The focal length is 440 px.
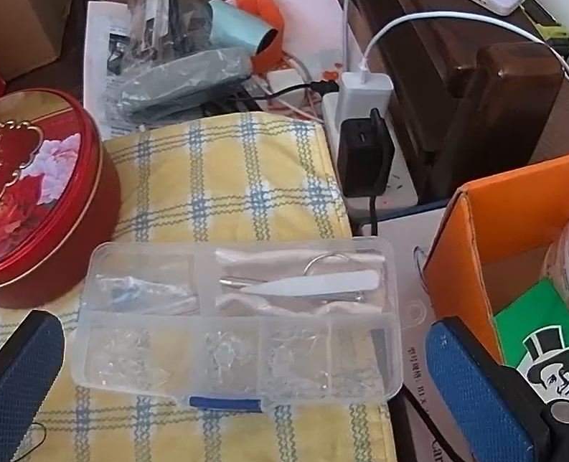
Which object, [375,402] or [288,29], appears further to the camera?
[288,29]

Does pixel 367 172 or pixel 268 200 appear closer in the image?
pixel 268 200

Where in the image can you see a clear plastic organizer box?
(241, 307)

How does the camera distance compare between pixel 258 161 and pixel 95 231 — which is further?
pixel 258 161

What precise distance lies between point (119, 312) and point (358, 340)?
98 mm

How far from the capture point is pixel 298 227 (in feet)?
0.68

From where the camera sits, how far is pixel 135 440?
0.16 m

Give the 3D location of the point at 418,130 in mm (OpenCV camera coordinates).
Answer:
(132, -95, 409)

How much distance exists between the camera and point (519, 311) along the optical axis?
207 millimetres

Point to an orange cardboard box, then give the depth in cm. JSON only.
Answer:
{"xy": [471, 199], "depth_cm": 20.4}

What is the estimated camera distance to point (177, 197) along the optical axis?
0.714 feet

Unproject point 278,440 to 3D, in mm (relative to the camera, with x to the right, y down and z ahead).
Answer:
(-1, 82, 160)

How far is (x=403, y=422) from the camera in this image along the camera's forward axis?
237mm

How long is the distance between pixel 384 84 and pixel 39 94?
33.6cm

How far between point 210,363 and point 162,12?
0.48 m

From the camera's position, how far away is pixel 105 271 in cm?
18.2

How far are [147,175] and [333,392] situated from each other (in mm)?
147

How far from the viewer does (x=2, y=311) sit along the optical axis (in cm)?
19.3

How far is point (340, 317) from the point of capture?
165mm
